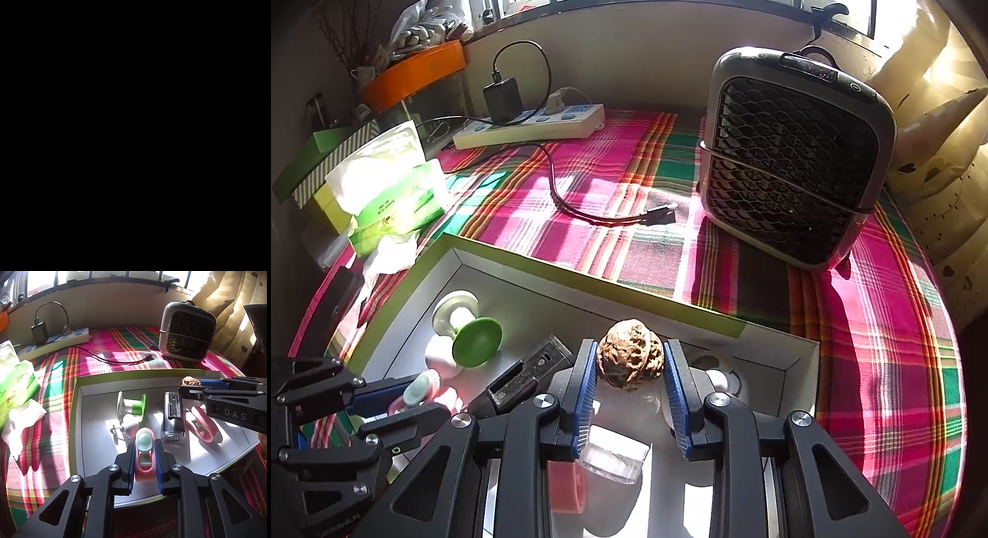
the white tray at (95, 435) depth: 13.7 centimetres
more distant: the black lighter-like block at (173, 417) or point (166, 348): point (166, 348)
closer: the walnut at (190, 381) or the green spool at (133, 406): the green spool
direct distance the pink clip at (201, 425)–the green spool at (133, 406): 8.5 centimetres
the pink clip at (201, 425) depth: 13.5 centimetres
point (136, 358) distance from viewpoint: 25.3 centimetres
